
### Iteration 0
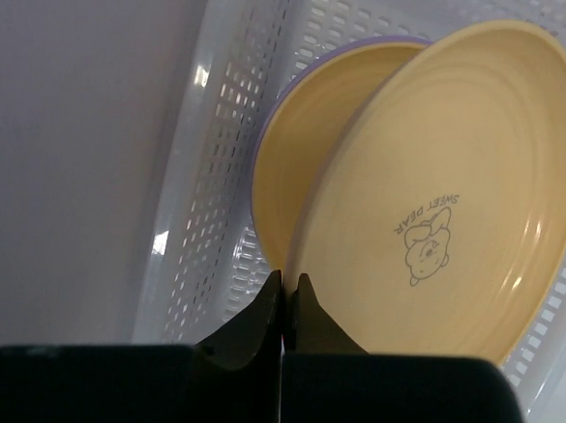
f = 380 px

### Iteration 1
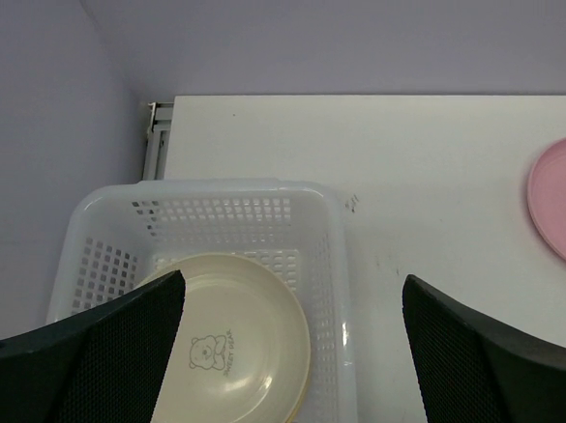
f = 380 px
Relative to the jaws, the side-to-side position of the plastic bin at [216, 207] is 9 cm to the left.
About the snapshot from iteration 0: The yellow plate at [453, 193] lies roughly 10 cm from the fingertips.
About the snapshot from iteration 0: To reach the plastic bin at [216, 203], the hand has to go left.
